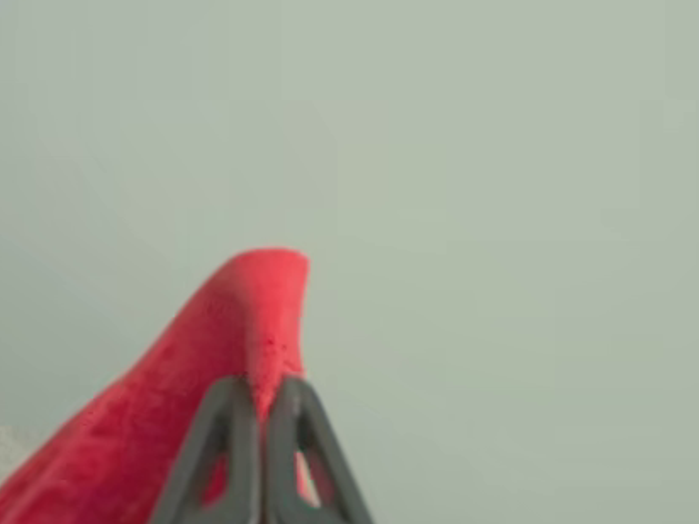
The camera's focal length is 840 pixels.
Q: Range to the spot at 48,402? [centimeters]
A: 65.1 cm
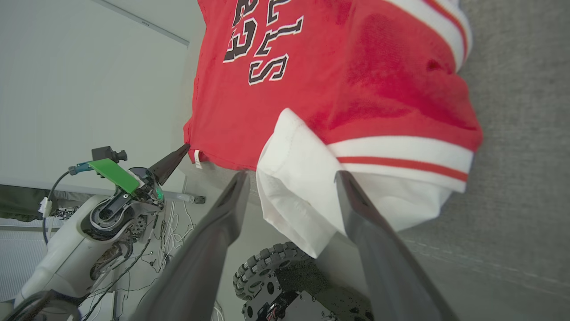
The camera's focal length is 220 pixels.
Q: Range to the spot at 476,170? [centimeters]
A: 9.5 cm
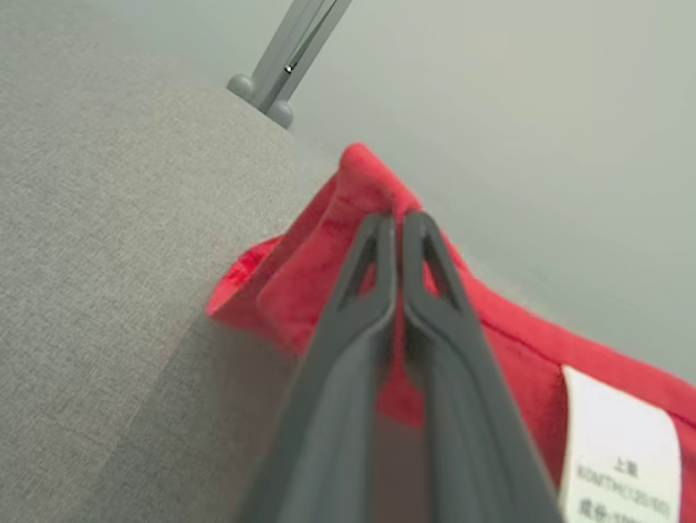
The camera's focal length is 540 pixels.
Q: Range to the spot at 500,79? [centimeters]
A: 72.4 cm
